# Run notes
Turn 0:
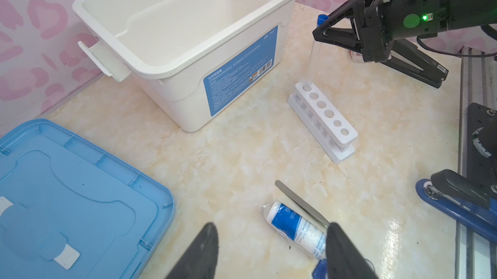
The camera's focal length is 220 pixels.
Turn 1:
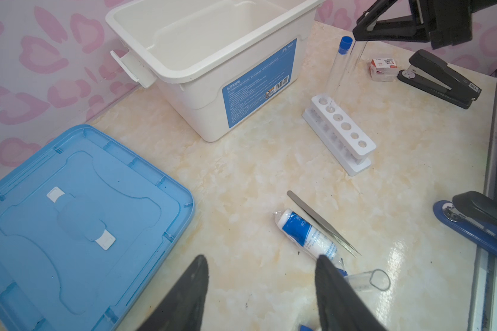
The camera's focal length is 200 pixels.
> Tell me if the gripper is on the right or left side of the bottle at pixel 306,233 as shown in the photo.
left
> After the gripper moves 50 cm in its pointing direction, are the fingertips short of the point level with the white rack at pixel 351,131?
no
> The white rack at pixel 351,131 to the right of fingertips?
yes
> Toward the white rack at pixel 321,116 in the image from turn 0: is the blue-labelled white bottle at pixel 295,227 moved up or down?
up
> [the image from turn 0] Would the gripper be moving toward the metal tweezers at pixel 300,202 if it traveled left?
no
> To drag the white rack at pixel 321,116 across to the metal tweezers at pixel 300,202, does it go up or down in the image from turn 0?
down
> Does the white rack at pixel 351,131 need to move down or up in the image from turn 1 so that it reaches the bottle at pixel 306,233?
down
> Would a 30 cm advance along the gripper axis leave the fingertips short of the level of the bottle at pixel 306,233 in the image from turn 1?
no
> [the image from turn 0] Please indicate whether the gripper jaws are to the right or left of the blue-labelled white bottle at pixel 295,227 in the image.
left
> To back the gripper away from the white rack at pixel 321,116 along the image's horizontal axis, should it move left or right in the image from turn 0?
left
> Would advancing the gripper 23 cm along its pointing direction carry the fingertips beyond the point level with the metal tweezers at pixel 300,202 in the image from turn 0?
yes
